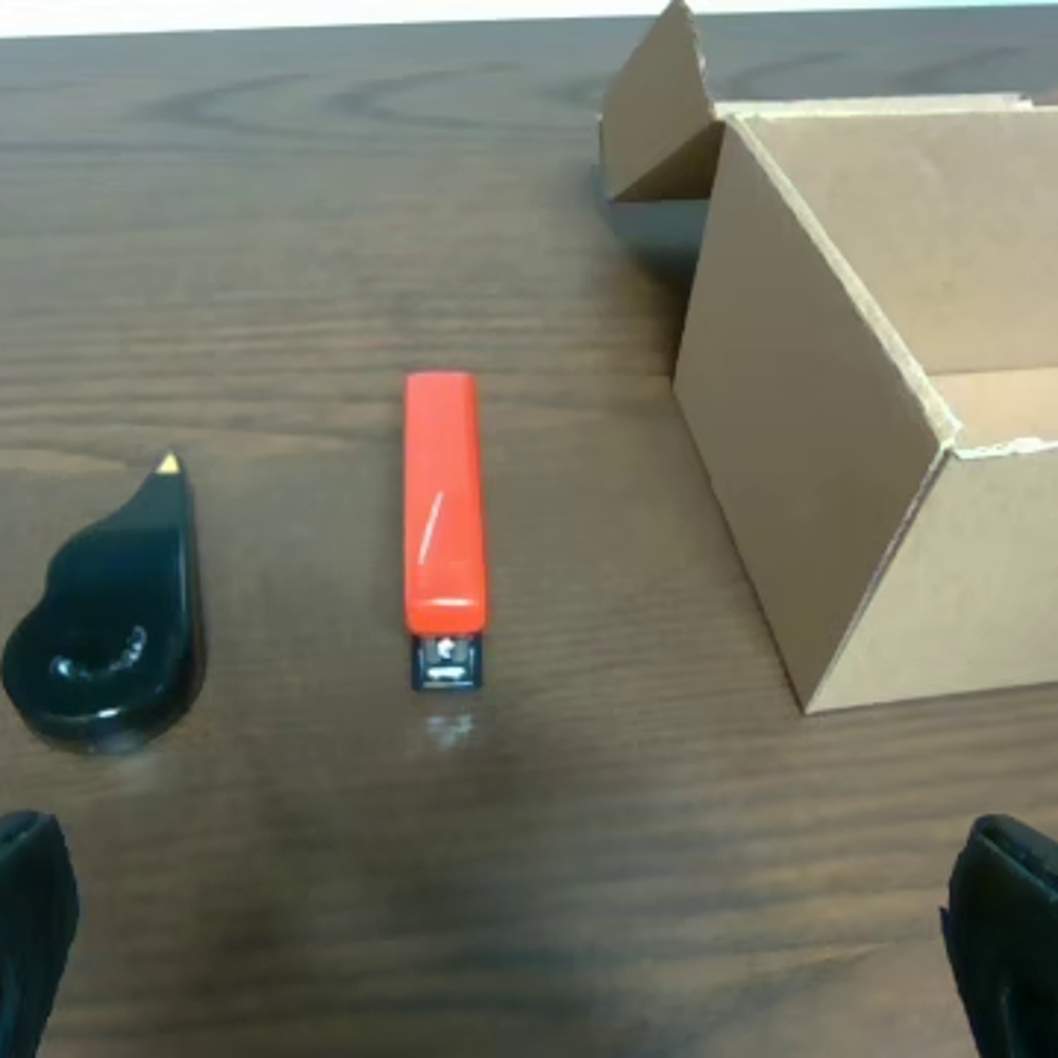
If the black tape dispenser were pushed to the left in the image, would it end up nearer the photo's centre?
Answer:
No
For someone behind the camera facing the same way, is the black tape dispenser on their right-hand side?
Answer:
No
